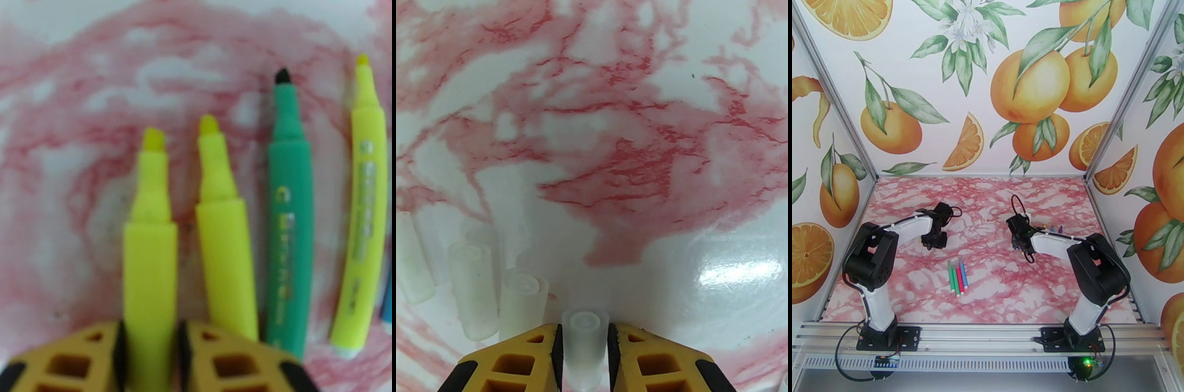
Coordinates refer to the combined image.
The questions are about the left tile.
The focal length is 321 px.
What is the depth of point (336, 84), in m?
0.109
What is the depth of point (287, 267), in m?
0.090
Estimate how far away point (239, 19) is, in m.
0.106
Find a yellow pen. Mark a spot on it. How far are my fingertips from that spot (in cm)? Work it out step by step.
Where the fingertips would meet: at (163, 338), depth ≈ 9.0 cm
Yellow pen: at (150, 250), depth ≈ 8.4 cm
Ahead = object depth − fingertip depth = 8.4 − 9.0 = -0.6 cm
Right of the fingertips ≈ -0.4 cm
Down from the fingertips ≈ -3.0 cm
Total distance = √(ahead² + right² + down²) = √((-0.6)² + (-0.4)² + (-3.0)²) = 3.1 cm
